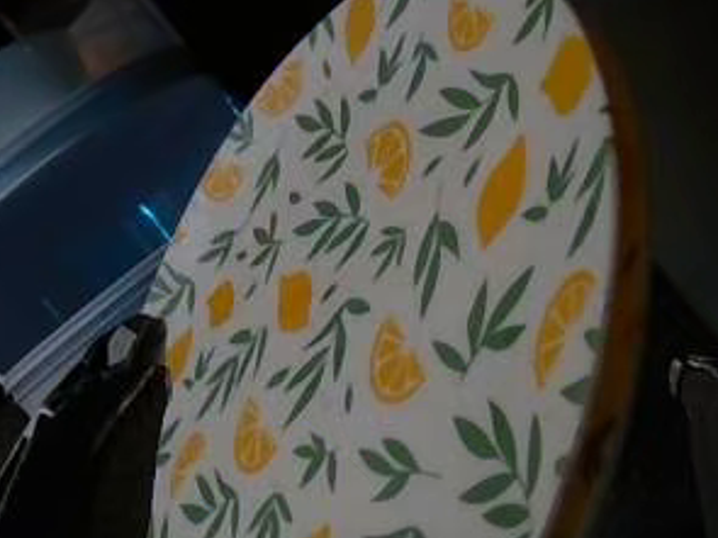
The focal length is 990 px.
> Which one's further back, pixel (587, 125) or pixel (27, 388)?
pixel (27, 388)
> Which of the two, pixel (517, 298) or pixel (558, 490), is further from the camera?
pixel (517, 298)
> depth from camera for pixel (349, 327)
around 19.9 centimetres
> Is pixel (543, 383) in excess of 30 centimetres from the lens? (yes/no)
no
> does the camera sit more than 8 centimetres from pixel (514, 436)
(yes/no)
yes
